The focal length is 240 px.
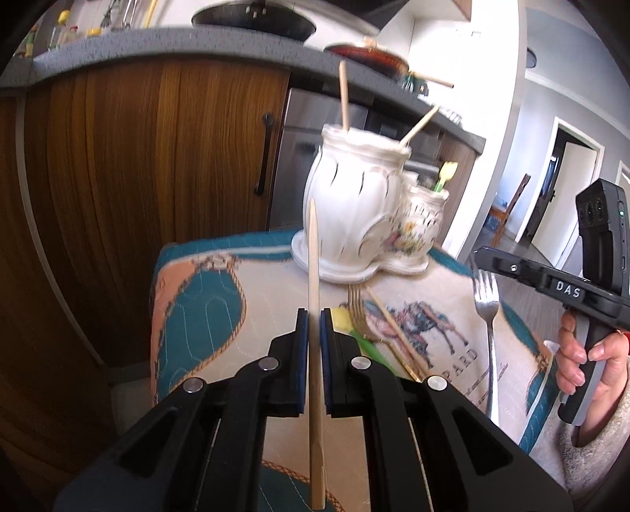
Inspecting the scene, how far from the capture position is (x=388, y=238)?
0.234 meters

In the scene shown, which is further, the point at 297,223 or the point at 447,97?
the point at 447,97

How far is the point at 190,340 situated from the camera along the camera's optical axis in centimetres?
16.1

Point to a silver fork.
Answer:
(487, 311)

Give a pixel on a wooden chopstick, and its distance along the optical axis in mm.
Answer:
(314, 252), 154 mm

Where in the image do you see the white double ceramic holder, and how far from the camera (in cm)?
(356, 209), 19.6 cm

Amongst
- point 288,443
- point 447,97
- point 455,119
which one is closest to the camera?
point 288,443

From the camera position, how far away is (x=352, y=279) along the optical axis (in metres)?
0.241

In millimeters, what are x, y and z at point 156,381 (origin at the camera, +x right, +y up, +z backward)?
(-113, -89, -132)

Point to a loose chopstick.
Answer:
[405,342]

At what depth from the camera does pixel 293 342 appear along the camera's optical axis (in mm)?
93

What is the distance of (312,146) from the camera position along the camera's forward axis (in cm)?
44.2

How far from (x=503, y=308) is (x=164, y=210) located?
0.559 meters

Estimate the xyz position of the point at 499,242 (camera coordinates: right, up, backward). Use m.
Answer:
(2.059, 0.180, -2.081)

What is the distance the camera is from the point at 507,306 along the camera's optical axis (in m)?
0.280

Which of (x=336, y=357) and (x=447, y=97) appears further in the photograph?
(x=447, y=97)

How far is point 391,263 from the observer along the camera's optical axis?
274 mm

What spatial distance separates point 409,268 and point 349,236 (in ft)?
0.364

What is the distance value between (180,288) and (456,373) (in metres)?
0.271

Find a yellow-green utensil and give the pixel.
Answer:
[356,335]

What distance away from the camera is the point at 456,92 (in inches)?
33.75

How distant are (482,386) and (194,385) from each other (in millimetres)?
240
